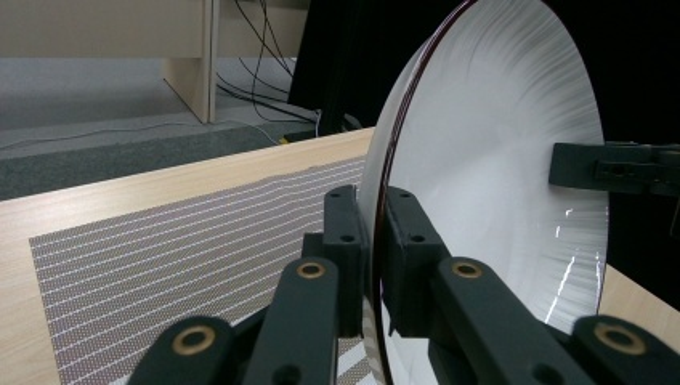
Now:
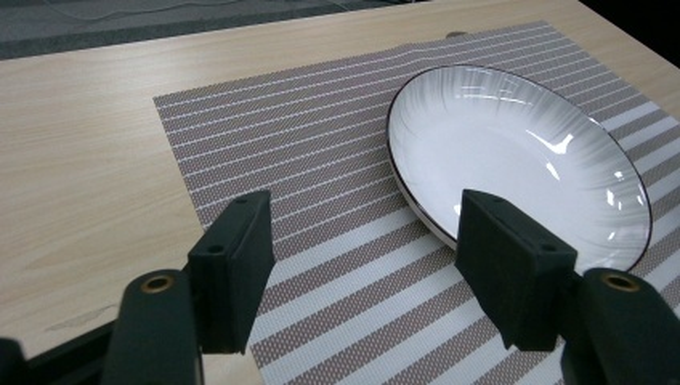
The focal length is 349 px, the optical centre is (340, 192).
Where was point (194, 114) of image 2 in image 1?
[65, 260]
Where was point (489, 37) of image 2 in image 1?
[342, 166]
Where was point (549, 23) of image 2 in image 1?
hidden
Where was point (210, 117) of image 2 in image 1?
[80, 262]
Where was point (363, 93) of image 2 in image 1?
[227, 225]
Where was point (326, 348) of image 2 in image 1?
out of view
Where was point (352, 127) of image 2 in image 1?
[213, 256]
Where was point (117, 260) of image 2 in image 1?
out of view
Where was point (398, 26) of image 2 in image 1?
[266, 163]
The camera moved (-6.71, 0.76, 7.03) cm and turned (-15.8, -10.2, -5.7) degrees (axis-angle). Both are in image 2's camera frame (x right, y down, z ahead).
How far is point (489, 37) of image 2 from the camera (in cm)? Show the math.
Match in image 1: (342, 166)
Lens distortion: small
With the camera's turn undone = (342, 166) rotated by (15.8, 10.2, 5.7) degrees = (415, 67)
Disparity in x = 415 - 489 = -74 px
Pixels from centre = 415 - 340 = 75 px
Depth = (focal length · move right - pixels from centre · move ahead) / disparity = (349 · (-6.71) - 75 · 7.03) / (-74) = (-2341.79 - 527.25) / (-74) = -2869.04 / (-74) = 38.8 cm
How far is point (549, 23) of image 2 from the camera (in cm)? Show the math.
Match in image 1: hidden, so can't triangulate
Depth by eye ≈ 42.8 cm
